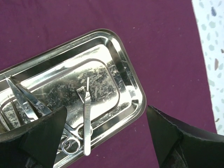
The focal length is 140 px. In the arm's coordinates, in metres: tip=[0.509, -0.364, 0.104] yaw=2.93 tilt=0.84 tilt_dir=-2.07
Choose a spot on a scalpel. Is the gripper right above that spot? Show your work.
Scalpel: pixel (86, 122)
Spot straight below the gripper: (93, 97)
Error right in the image: about -0.012 m
Error up in the image: about -0.039 m
Image right, in the arm's axes = (cos(yaw), sin(yaw)) = (cos(2.93), sin(2.93)) = (-0.978, 0.210)
Image up, in the arm's axes = (-sin(yaw), cos(yaw)) = (-0.210, -0.978)
Move = error right * image right + error up * image up = -0.012 * (-0.978, 0.210) + (-0.039) * (-0.210, -0.978) = (0.020, 0.036) m
New position = tip + move = (0.509, -0.364) + (0.020, 0.036) = (0.529, -0.328) m
Length of the move = sqrt(0.020^2 + 0.036^2) = 0.041 m
Lined up (within 0.02 m)? 0.041 >= 0.02, so no
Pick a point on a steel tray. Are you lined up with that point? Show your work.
Steel tray: pixel (134, 91)
Spot straight below the gripper: (93, 97)
Error right in the image: about 0.073 m
Error up in the image: about 0.009 m
Image right, in the arm's axes = (cos(yaw), sin(yaw)) = (cos(2.93), sin(2.93)) = (-0.978, 0.210)
Image up, in the arm's axes = (-sin(yaw), cos(yaw)) = (-0.210, -0.978)
Move = error right * image right + error up * image up = 0.073 * (-0.978, 0.210) + 0.009 * (-0.210, -0.978) = (-0.073, 0.007) m
New position = tip + move = (0.509, -0.364) + (-0.073, 0.007) = (0.436, -0.357) m
Length of the move = sqrt((-0.073)^2 + 0.007^2) = 0.073 m
Lined up (within 0.02 m)? 0.073 >= 0.02, so no
